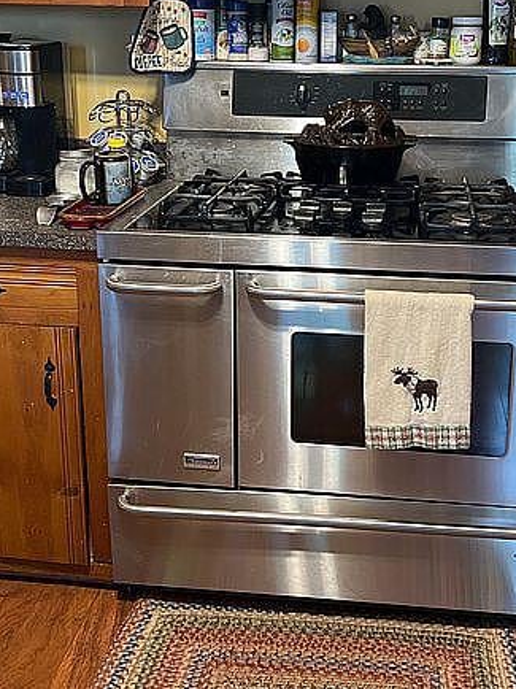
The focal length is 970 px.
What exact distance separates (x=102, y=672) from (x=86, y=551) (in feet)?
1.05

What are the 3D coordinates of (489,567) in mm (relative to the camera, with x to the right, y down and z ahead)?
(510, 487, 2169)

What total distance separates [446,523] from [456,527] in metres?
0.02

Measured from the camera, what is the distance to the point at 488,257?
1.92 meters

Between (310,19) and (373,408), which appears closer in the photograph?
(373,408)

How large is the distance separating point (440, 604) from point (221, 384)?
70cm

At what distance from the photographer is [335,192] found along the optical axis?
2.21 m

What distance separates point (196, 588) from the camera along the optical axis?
232 cm

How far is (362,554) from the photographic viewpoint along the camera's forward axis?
2.21m

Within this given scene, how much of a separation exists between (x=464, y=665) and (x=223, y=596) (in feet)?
1.92

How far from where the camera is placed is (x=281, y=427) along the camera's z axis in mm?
2133

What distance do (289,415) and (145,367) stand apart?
330mm

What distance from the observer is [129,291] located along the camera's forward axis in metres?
2.07

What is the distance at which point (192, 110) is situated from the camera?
8.08ft

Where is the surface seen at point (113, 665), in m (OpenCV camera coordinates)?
(-0.30, 0.68, 2.16)

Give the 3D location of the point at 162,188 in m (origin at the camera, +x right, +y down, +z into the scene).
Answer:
(-0.24, -0.40, 2.45)

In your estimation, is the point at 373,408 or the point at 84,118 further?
the point at 84,118

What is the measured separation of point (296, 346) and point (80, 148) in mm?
979

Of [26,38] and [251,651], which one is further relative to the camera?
[26,38]

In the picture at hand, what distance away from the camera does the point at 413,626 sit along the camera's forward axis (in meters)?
2.27

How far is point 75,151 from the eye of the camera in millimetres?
2497
